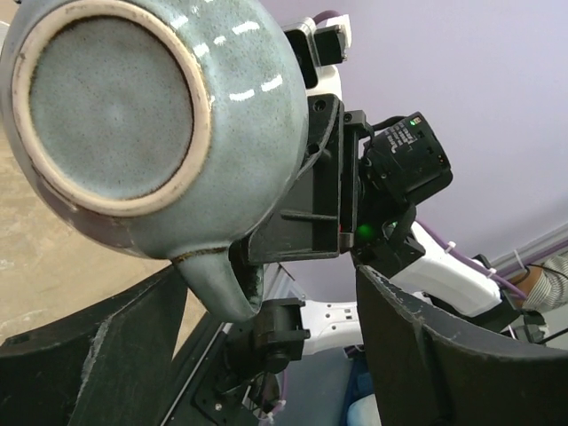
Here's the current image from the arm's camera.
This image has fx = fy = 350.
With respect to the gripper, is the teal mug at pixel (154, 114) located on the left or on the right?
left
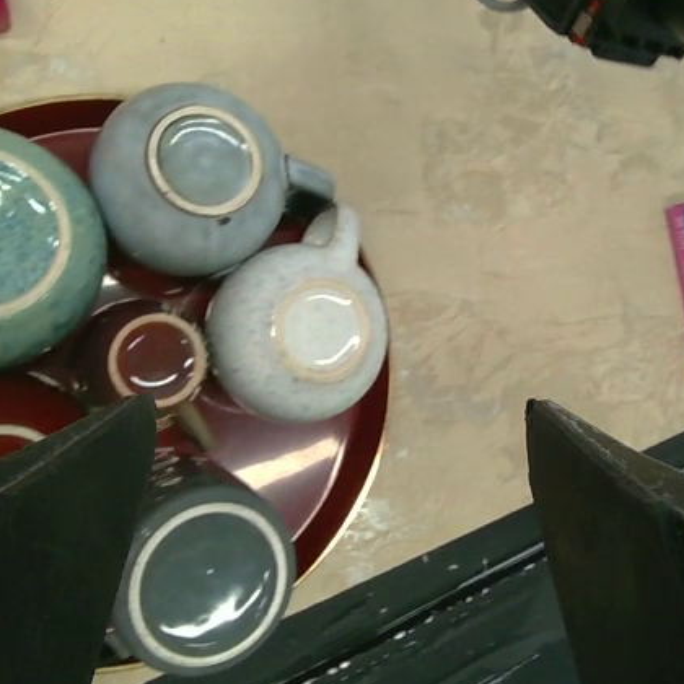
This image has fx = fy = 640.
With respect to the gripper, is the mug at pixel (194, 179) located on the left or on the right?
left
